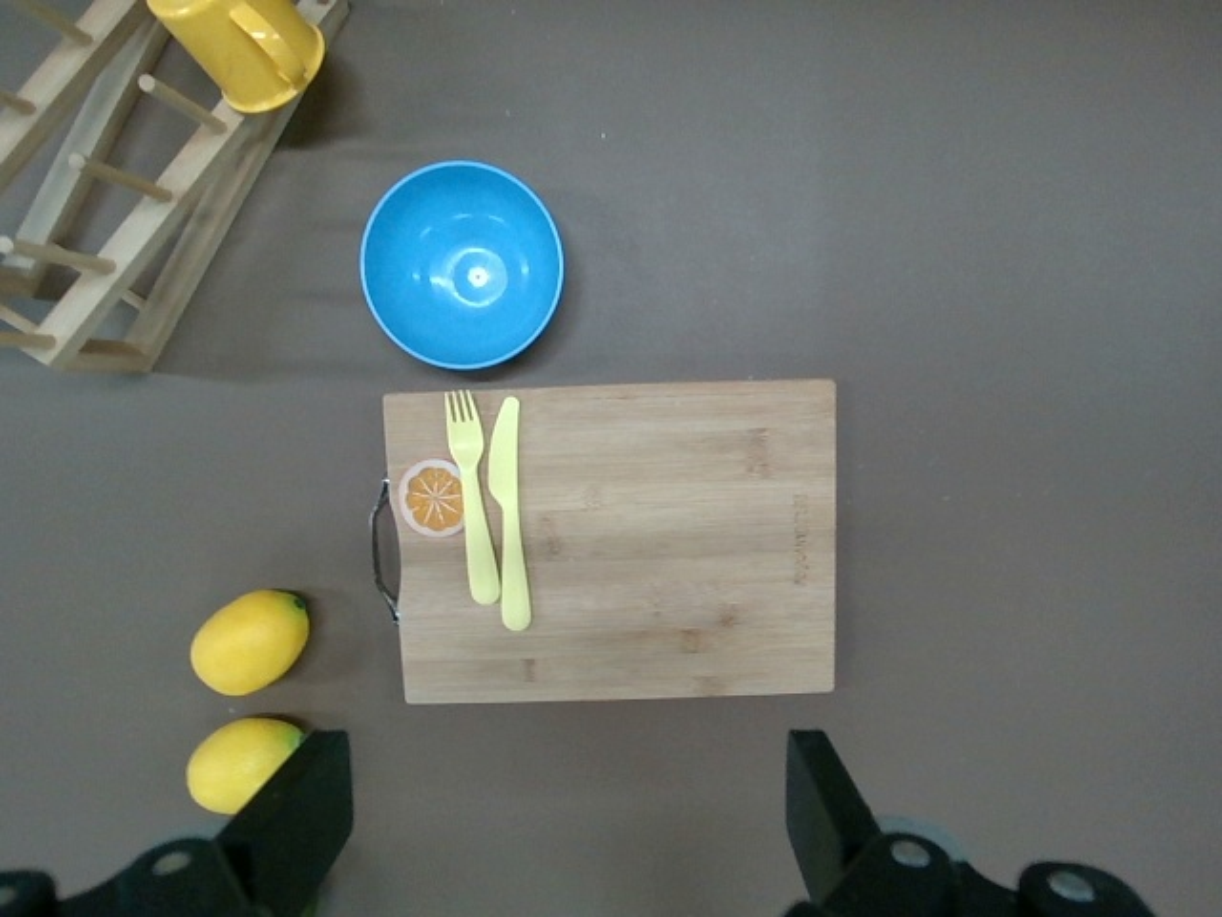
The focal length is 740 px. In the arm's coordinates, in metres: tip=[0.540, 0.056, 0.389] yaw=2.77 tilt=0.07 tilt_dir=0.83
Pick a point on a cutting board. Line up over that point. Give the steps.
Cutting board: at (680, 501)
Spot straight below the gripper: (617, 471)
Offset right in the picture ≈ 0.046 m
Offset up in the picture ≈ -0.023 m
Picture right, in the arm's axes = (cos(yaw), sin(yaw)) = (cos(2.77), sin(2.77)) = (-0.932, 0.363)
Picture up, in the arm's axes = (-sin(yaw), cos(yaw)) = (-0.363, -0.932)
Move = offset right * picture right + offset up * picture up = 0.046 * (-0.932, 0.363) + (-0.023) * (-0.363, -0.932) = (-0.035, 0.038) m
New position = tip + move = (0.540, 0.056) + (-0.035, 0.038) = (0.505, 0.094) m
Length of the move = sqrt((-0.035)^2 + 0.038^2) = 0.052 m
Already lined up (within 0.02 m)? 0.052 >= 0.02, so no
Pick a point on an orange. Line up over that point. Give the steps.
Orange: at (430, 491)
Spot straight below the gripper: (617, 471)
Offset right in the picture ≈ -0.136 m
Offset up in the picture ≈ -0.012 m
Picture right, in the arm's axes = (cos(yaw), sin(yaw)) = (cos(2.77), sin(2.77)) = (-0.932, 0.363)
Picture up, in the arm's axes = (-sin(yaw), cos(yaw)) = (-0.363, -0.932)
Move = offset right * picture right + offset up * picture up = -0.136 * (-0.932, 0.363) + (-0.012) * (-0.363, -0.932) = (0.131, -0.038) m
New position = tip + move = (0.540, 0.056) + (0.131, -0.038) = (0.671, 0.018) m
Length of the move = sqrt(0.131^2 + (-0.038)^2) = 0.136 m
Already lined up (within 0.02 m)? 0.136 >= 0.02, so no
